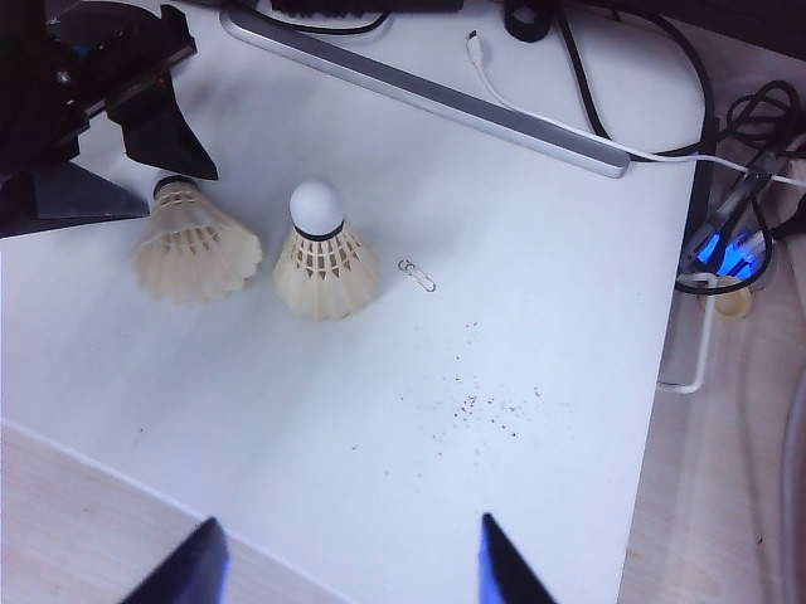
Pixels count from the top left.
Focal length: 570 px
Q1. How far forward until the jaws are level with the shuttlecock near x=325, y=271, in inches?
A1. 8.1 inches.

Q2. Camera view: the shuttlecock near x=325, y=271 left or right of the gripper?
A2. Left.

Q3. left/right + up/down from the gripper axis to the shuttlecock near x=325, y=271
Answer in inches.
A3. Left by 1.6 inches and down by 2.6 inches.

